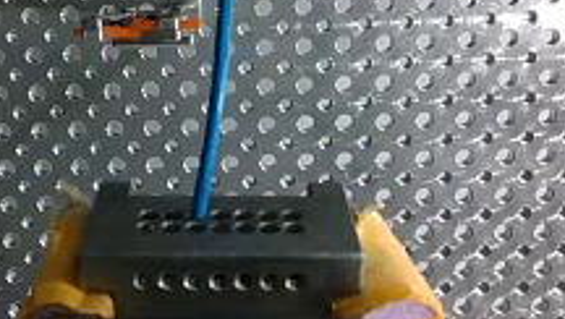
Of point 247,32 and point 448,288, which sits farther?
point 448,288

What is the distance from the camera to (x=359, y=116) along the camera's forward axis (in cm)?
40.8

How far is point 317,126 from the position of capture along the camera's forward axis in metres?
0.409

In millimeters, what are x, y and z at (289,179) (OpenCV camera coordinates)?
(3, 10, 417)

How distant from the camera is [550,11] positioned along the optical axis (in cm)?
40.0

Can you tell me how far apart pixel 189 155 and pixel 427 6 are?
142 mm

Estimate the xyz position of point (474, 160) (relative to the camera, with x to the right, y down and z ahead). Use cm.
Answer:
(9.8, 0.0, 41.5)

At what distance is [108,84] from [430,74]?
16.5 cm

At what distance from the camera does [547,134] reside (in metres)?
0.414

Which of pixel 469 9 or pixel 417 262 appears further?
pixel 417 262

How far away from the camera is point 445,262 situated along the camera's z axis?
427 mm

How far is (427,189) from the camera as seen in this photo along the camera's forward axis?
41.9 centimetres

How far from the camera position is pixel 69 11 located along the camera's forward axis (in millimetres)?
391

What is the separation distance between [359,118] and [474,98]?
58 millimetres

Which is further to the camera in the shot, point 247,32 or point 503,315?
point 503,315

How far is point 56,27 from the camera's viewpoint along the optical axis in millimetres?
393

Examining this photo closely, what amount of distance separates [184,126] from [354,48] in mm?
96
